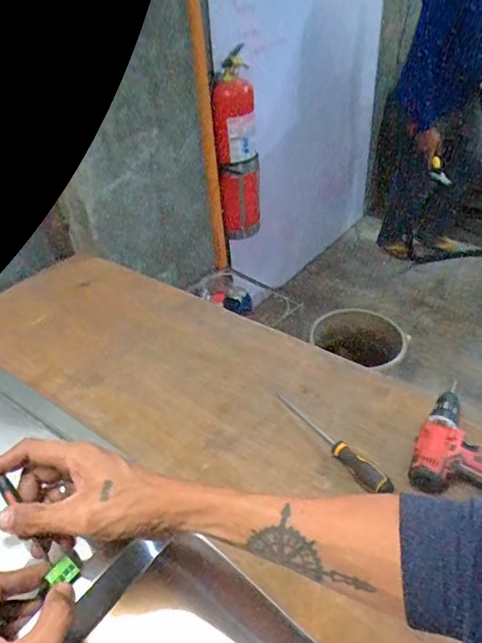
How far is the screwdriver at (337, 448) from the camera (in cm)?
78.4
